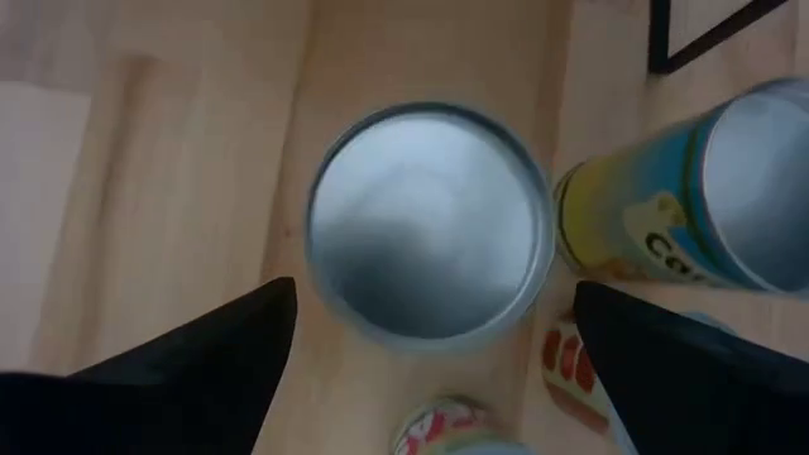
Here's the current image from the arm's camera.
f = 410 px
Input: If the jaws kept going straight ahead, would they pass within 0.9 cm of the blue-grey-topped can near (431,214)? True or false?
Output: false
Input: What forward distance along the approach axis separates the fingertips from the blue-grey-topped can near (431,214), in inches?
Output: 0.8 in
